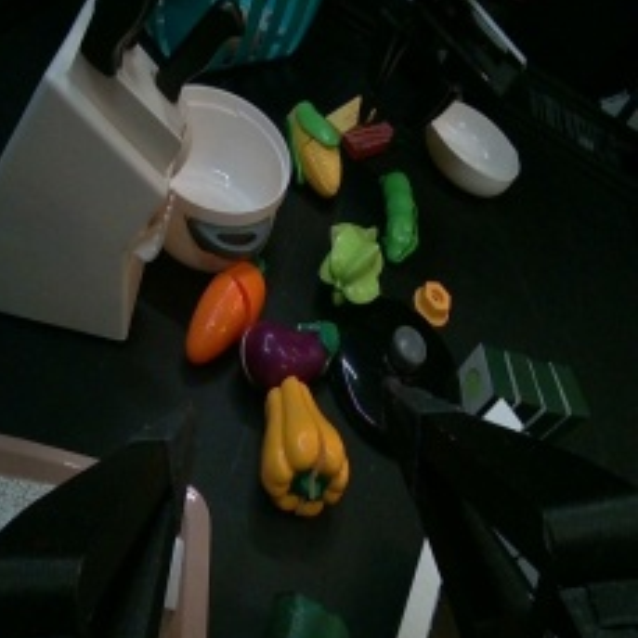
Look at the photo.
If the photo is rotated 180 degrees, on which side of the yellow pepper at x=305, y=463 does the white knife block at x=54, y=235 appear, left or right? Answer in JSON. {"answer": "right"}
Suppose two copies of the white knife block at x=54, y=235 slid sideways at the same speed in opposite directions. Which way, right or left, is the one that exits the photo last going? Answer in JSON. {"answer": "right"}
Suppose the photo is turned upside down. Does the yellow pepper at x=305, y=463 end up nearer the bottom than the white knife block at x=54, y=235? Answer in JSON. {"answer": "no"}
